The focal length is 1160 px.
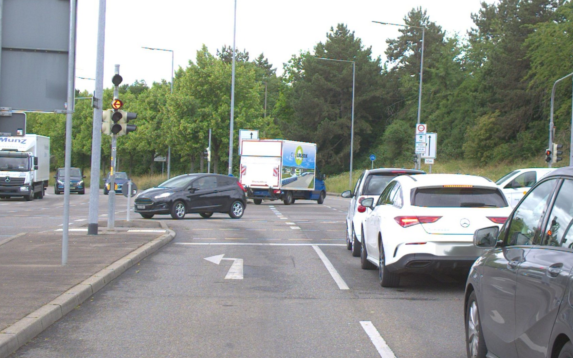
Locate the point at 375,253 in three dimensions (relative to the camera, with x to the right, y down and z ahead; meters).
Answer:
(1.32, 1.10, 17.13)

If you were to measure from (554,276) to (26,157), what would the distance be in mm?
57807

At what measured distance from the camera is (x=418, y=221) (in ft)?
46.0

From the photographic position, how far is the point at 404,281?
14.3m

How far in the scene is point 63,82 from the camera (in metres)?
15.8

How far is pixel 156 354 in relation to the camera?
9379mm

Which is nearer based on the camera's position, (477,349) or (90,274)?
(477,349)

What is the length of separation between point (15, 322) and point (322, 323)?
3025 mm

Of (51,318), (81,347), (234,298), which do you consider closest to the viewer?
(81,347)

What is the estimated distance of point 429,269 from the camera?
13.8 meters

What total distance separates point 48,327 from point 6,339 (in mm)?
941

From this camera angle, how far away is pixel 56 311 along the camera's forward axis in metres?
11.0

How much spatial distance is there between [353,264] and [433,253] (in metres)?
4.53

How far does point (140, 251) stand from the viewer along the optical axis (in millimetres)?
18829

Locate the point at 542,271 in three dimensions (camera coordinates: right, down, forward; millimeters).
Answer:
(1481, 532, 6745)

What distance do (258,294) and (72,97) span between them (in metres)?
4.09

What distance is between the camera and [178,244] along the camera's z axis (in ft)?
75.0

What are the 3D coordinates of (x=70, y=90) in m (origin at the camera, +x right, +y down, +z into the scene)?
(-2.96, -1.20, 15.87)

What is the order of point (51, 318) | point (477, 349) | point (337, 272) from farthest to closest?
point (337, 272) → point (51, 318) → point (477, 349)

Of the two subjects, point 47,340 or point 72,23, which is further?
point 72,23

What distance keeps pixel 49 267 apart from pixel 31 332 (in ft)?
20.3

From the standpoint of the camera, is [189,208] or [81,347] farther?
[189,208]

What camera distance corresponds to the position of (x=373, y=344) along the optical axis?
10.1 m
